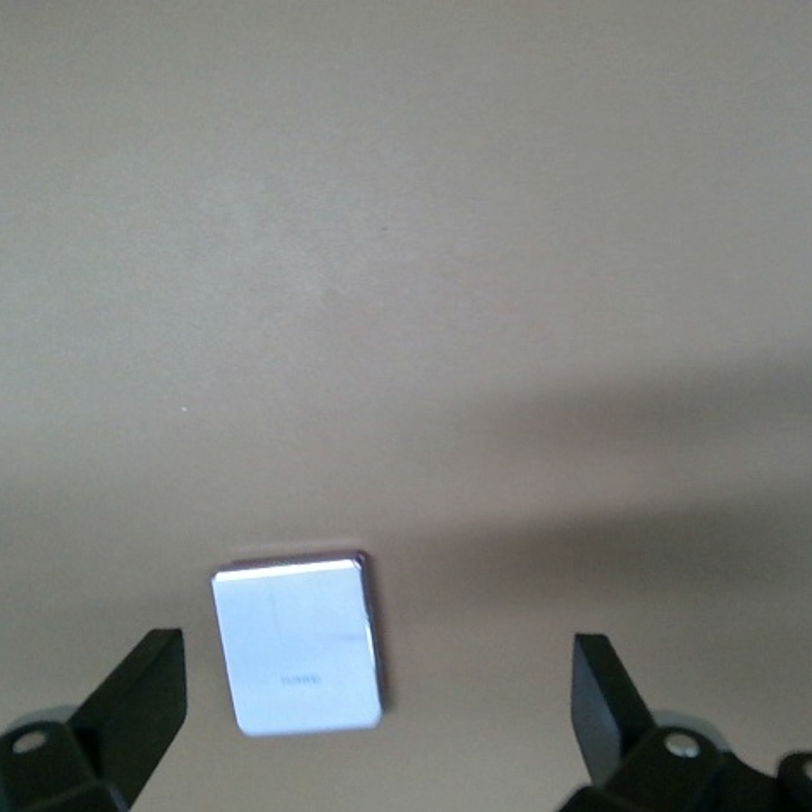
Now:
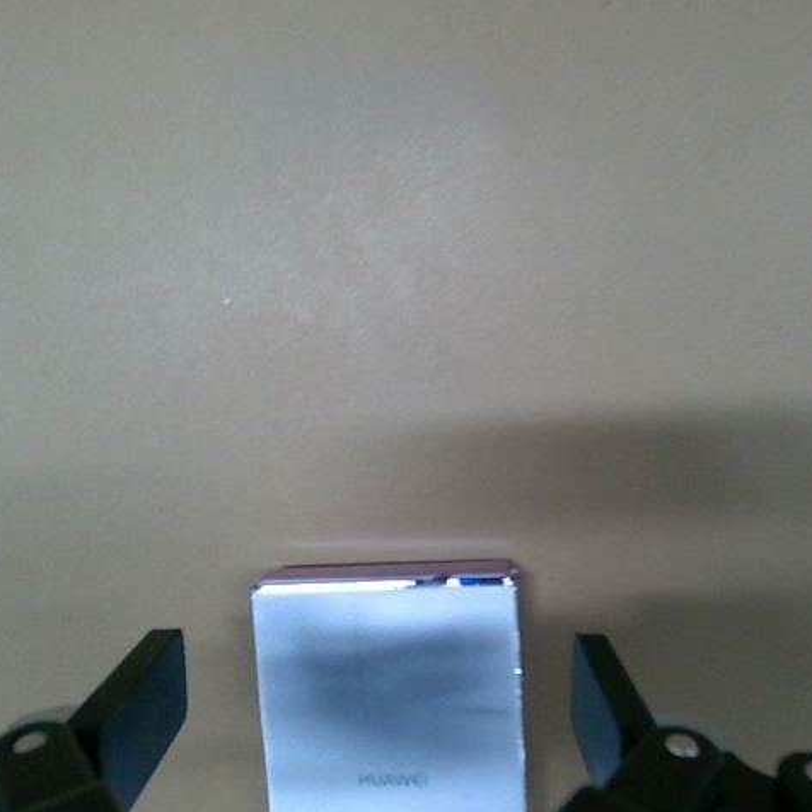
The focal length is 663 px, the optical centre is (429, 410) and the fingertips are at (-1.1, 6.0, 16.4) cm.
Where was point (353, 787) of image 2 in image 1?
[281, 691]
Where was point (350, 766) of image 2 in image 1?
[278, 679]
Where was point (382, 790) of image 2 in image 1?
[296, 687]
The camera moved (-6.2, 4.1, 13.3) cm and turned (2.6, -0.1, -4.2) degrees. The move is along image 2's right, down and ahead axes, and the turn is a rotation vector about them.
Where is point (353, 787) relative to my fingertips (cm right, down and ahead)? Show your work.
In image 1: (281, 691)
Lens distortion: small
Corrected for the turn = (281, 691) rotated by (-2.6, 0.1, 4.2) degrees = (258, 715)
Shift in x = 258 - 353 = -95 px
Pixels from centre = 258 - 429 = -171 px
Depth = (focal length · move right - pixels from centre · move ahead) / shift = (663 · (-6.2) - (-171) · 13.3) / (-95) = (-4110.6 - (-2274.3)) / (-95) = -1836.3 / (-95) = 19.3 cm
Right of the camera ≈ -2.2 cm
Down from the camera ≈ 11.1 cm
From the fingertips = (right, down, depth) - fingertips = (-2.2, 11.1, 19.3) - (-1.1, 6.0, 16.4) = (-1.1, 5.1, 2.9) cm
If I closed now, would that point be between the fingertips? no
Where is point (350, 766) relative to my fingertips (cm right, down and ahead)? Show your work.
In image 1: (278, 679)
Lens distortion: small
Corrected for the turn = (278, 679) rotated by (-2.6, 0.1, 4.2) degrees = (256, 702)
Shift in x = 256 - 350 = -94 px
Pixels from centre = 256 - 429 = -173 px
Depth = (focal length · move right - pixels from centre · move ahead) / shift = (663 · (-6.2) - (-173) · 13.3) / (-94) = (-4110.6 - (-2300.9)) / (-94) = -1809.7 / (-94) = 19.3 cm
Right of the camera = (x - centre x) · depth / focal length = (350 - 429) · 19.3 / 663 = -2.3 cm
Down from the camera = (y - centre y) · depth / focal length = (766 - 410) · 19.3 / 663 = 10.4 cm
From the fingertips = (right, down, depth) - fingertips = (-2.3, 10.4, 19.3) - (-1.1, 6.0, 16.4) = (-1.2, 4.4, 2.9) cm
If I closed now, would that point be between the fingertips? no
